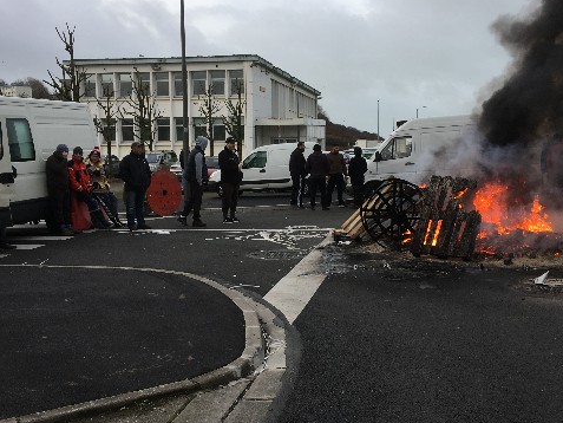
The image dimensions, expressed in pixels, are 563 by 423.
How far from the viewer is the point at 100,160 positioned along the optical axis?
13306mm

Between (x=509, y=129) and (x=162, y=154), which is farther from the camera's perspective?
(x=162, y=154)

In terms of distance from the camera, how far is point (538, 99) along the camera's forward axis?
9907 millimetres

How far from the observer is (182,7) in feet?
80.1

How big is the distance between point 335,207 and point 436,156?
3884 millimetres

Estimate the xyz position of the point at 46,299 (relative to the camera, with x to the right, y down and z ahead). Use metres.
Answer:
(-2.36, 0.88, 6.37)

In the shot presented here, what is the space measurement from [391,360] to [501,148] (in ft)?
21.9

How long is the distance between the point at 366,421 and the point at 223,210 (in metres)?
10.9

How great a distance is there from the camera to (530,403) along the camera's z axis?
3.86 m

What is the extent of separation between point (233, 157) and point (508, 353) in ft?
31.7

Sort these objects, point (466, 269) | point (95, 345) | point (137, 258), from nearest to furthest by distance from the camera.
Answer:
point (95, 345), point (466, 269), point (137, 258)

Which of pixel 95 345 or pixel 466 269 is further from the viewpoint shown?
pixel 466 269

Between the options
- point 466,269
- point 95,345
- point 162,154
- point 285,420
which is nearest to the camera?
point 285,420

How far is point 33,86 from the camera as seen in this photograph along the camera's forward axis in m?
65.1

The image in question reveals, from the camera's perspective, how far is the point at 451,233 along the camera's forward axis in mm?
8662

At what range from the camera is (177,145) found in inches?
2117

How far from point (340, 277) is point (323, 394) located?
390cm

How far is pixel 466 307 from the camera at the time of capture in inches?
246

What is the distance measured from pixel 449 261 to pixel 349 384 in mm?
4842

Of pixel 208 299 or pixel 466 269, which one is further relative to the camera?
pixel 466 269

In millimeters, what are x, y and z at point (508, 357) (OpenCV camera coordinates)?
(1715, 1103, 4731)

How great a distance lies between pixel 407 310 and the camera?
6.23 m

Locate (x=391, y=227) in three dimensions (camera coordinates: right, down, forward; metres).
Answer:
(1.72, 0.25, 9.84)
